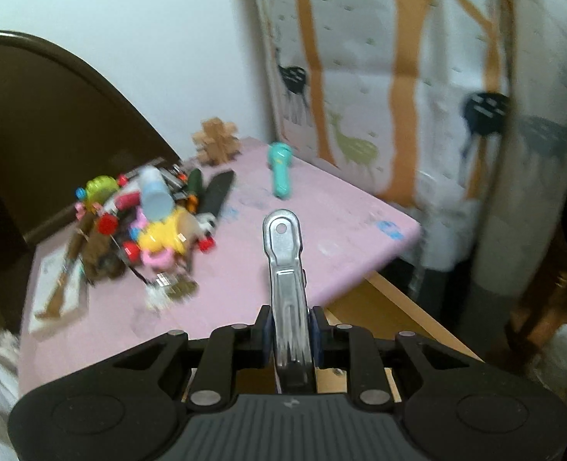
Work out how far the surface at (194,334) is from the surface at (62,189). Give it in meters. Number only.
0.379
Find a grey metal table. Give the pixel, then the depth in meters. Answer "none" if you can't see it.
none
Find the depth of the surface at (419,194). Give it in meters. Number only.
0.290
